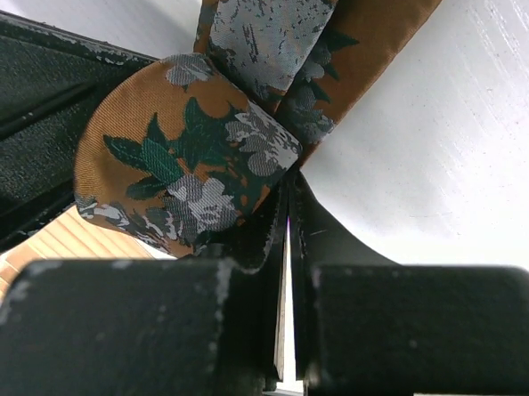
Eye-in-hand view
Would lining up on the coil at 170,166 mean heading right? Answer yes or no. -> no
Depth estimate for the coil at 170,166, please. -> about 4 inches
